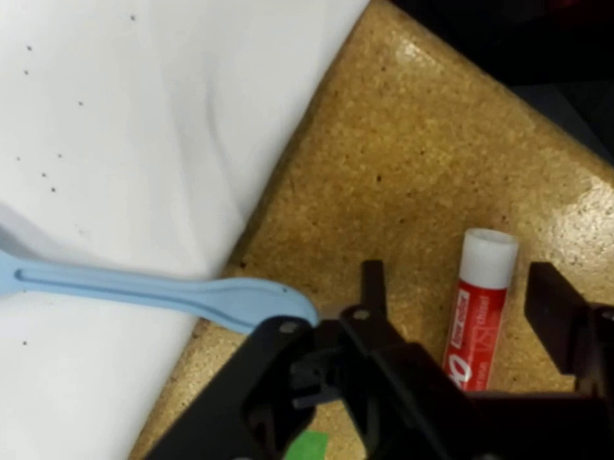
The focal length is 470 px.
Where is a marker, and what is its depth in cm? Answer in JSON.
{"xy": [483, 314], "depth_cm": 14.9}
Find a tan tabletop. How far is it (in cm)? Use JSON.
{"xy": [413, 147], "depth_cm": 14.9}
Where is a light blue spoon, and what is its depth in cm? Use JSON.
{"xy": [146, 291], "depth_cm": 14.8}
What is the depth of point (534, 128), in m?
0.15
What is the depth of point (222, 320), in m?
0.15
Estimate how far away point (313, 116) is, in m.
0.14
